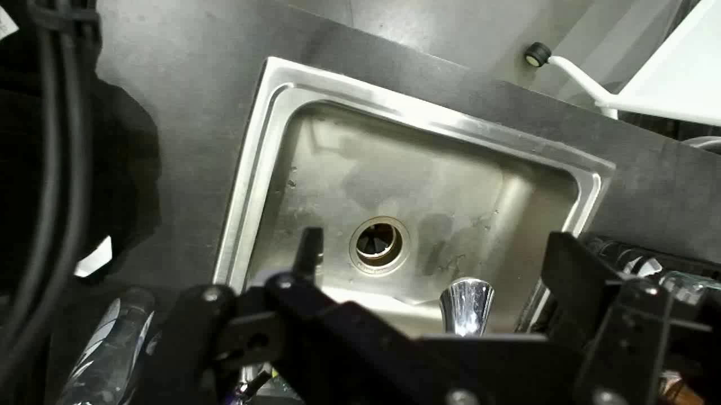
Prompt: Which sits closer to the camera, the metal sink at (394, 162) or the dark countertop at (186, 168), in this frame?
Response: Pretty sure it's the dark countertop.

Prompt: Tell me which of the round drain at (377, 244) and point (179, 282) sits nearer to the lens.
Response: That would be point (179, 282).

Prompt: From where the camera is, is point (307, 271) the more distant one compared to point (625, 323)? Return a boolean.
Response: True

Prompt: Estimate how far point (307, 271) lies from the metal sink at (394, 162) in the physical scene. [cm] Round it.
Response: Around 59 centimeters, point to point.

Prompt: Measure how far the round drain at (377, 244) and the dark countertop at (186, 168) are from each other. [cm] Round it.
Response: Estimated: 39 centimeters.

